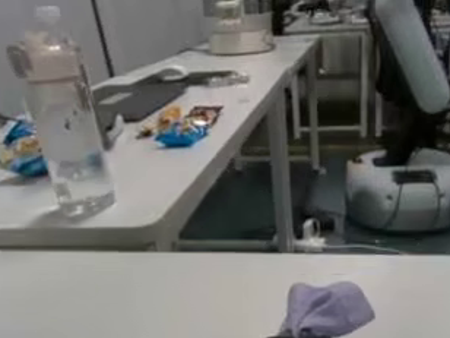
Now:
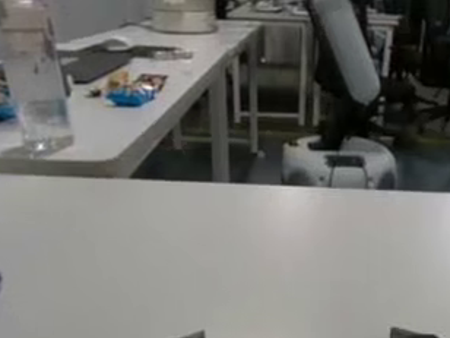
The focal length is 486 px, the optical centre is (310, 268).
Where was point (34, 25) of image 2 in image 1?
[64, 74]
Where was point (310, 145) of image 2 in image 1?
[375, 161]
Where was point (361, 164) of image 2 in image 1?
[432, 179]
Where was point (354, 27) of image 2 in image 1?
[421, 33]
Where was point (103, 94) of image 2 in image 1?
[153, 134]
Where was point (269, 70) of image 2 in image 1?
[328, 82]
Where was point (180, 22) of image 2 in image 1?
[237, 44]
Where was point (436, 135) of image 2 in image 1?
out of view
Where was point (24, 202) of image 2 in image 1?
[46, 294]
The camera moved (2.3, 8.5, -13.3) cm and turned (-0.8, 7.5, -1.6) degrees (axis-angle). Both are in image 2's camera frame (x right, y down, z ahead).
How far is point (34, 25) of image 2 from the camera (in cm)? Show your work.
In image 1: (64, 74)
Lens distortion: small
Without the rotation = (64, 74) rotated by (0.8, -7.5, 1.6) degrees = (-18, 42)
Parallax in x = -18 - 34 = -52 px
Pixels from centre = -18 - 310 = -328 px
Depth = (focal length * move right - pixels from centre * move ahead) / parallax = (486 * 2.3 - (-328) * (-13.3)) / (-52) = (1117.8 - 4362.4) / (-52) = -3244.6 / (-52) = 62.4 cm
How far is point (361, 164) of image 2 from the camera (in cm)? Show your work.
In image 1: (432, 179)
Lens distortion: small
Without the rotation = (432, 179) rotated by (0.8, -7.5, 1.6) degrees = (369, 177)
Parallax in y = 177 - 164 = 13 px
Pixels from centre = 177 - 268 = -91 px
Depth = (focal length * move down - pixels from centre * move ahead) / parallax = (486 * 8.5 - (-91) * (-13.3)) / 13 = (4131 - 1210.3) / 13 = 2920.7 / 13 = 224.7 cm
